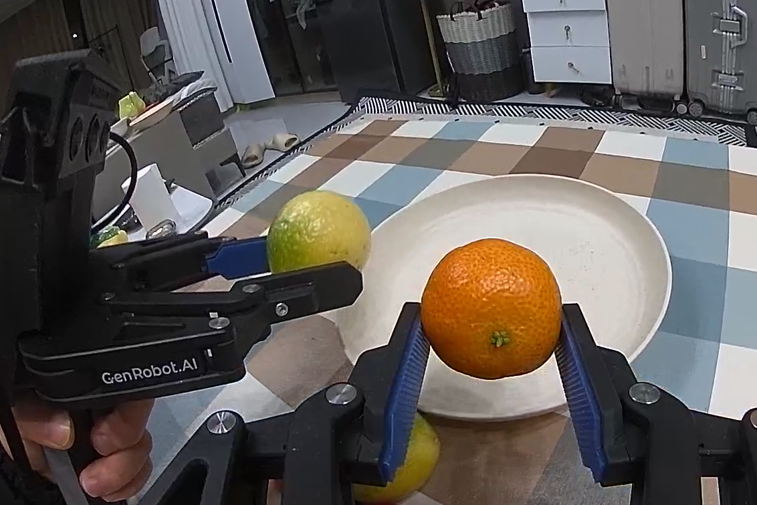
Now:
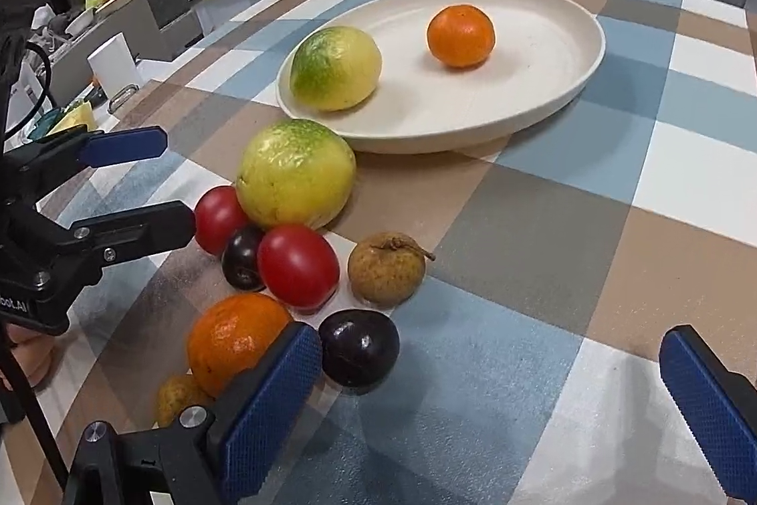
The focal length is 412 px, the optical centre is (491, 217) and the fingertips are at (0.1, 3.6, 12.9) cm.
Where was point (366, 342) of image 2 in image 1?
out of view
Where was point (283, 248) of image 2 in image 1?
out of view
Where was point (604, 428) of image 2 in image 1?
out of view
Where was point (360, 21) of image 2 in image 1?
[413, 221]
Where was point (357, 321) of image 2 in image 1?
out of view
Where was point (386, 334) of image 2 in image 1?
out of view
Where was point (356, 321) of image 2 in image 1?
out of view
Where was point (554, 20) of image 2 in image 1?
[611, 222]
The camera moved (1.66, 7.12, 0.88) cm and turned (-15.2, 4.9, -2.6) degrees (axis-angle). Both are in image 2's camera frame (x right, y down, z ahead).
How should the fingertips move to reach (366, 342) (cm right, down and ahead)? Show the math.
Match in image 1: out of view, so can't triangulate
Depth ≈ 11.3 cm
Right of the camera ≈ -3.7 cm
Down from the camera ≈ 3.7 cm
Offset = (right, down, depth) − fingertips = (-3.7, 3.7, 11.3) − (0.1, 3.6, 12.9) = (-3.8, 0.1, -1.6) cm
Between the fingers? maybe
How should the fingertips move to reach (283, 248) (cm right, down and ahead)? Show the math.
Match in image 1: out of view, so can't triangulate
Depth ≈ 12.9 cm
Right of the camera ≈ -7.2 cm
Down from the camera ≈ 1.1 cm
Offset = (right, down, depth) − fingertips = (-7.2, 1.1, 12.9) − (0.1, 3.6, 12.9) = (-7.3, -2.5, 0.0) cm
Between the fingers? no
